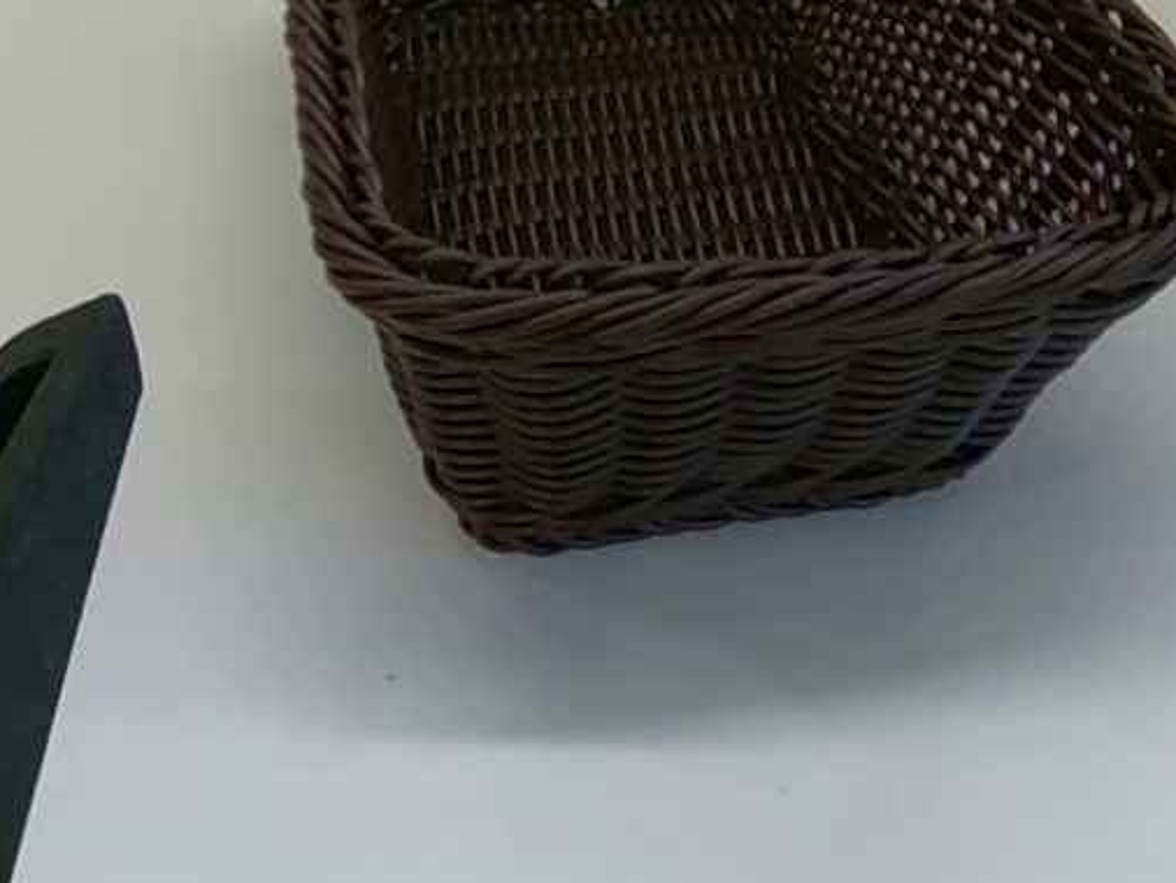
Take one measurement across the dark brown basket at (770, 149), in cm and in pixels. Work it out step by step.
Real size ≈ 21.5 cm
Edge pixels: (302, 161), (1162, 35)
Size in pixels = √((1162 - 302)² + (161 - 35)²) = 869 px
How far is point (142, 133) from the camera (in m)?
0.517
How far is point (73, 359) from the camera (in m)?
0.116
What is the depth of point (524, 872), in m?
0.313
